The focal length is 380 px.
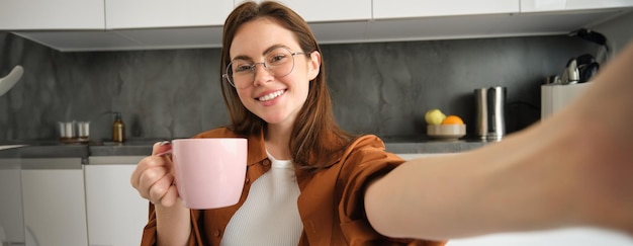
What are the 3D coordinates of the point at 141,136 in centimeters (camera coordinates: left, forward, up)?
(99, 216, -7)

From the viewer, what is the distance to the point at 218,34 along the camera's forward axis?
1.89m

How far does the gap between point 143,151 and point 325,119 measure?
1.11 m

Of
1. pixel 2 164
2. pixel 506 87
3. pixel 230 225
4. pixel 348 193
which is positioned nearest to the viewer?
pixel 348 193

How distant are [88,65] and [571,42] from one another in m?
2.62

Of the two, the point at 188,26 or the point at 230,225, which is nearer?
the point at 230,225

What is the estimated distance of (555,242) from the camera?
635 mm

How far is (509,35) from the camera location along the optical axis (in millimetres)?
1994

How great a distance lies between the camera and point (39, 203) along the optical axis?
5.43 ft

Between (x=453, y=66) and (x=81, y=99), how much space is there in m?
2.08

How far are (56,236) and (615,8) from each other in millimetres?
2555

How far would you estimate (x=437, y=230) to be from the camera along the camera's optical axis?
10.9 inches

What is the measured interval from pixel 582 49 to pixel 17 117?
283 cm

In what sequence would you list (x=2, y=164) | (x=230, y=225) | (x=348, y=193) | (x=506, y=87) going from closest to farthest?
(x=348, y=193), (x=230, y=225), (x=2, y=164), (x=506, y=87)

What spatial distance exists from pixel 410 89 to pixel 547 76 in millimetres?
699

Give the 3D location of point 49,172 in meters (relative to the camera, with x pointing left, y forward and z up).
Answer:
(1.15, 1.65, -0.21)

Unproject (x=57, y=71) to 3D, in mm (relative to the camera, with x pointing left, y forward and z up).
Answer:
(1443, 2135, 287)

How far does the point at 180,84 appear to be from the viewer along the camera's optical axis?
2.15 m

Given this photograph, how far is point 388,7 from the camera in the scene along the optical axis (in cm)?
166

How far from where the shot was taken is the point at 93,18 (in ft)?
5.72

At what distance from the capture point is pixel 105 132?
7.21 feet

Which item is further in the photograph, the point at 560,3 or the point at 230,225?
the point at 560,3
